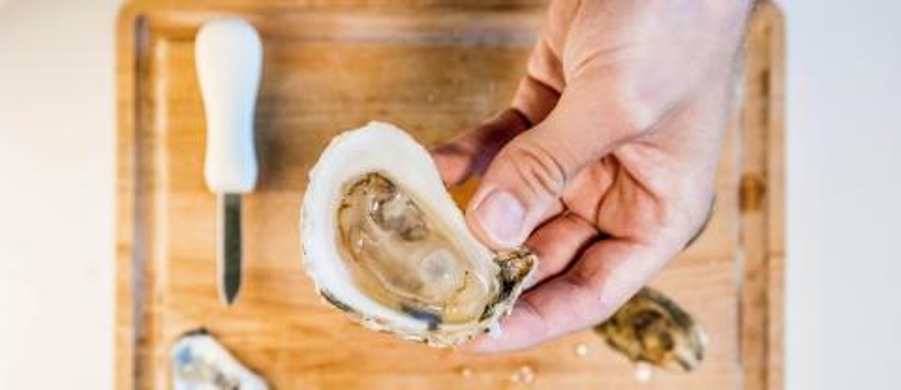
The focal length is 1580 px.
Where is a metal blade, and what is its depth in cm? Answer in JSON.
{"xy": [228, 246], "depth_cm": 97.0}
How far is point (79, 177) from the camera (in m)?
0.997
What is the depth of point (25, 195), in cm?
99.9
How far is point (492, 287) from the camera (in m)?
0.813
